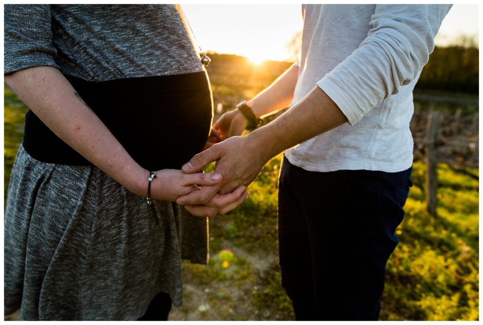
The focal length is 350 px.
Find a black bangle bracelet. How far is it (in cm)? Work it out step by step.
Pixel: (149, 186)
Opposite edges: (148, 204), (152, 171)
Apparent span = sqrt((152 - 148)^2 + (204 - 171)^2) = 33 px
Physical span ≈ 5.1 cm
Distance from the camera = focal length * physical span / apparent span = 350 * 5.1 / 33 = 54.1 cm
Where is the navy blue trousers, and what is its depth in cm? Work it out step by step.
Pixel: (337, 239)
Opposite edges: (324, 319), (349, 171)
Apparent span = sqrt((349 - 324)^2 + (319 - 171)^2) = 150 px
Physical span ≈ 29.3 cm
Distance from the camera = focal length * physical span / apparent span = 350 * 29.3 / 150 = 68.4 cm
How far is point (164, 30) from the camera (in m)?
0.580
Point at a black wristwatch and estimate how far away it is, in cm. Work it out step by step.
Pixel: (248, 115)
Opposite edges: (240, 102), (256, 128)
Apparent span = sqrt((256 - 240)^2 + (128 - 102)^2) = 31 px
Physical span ≈ 7.0 cm
Distance from the camera = focal length * physical span / apparent span = 350 * 7.0 / 31 = 79.0 cm
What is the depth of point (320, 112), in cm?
53.4
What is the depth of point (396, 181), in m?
0.662
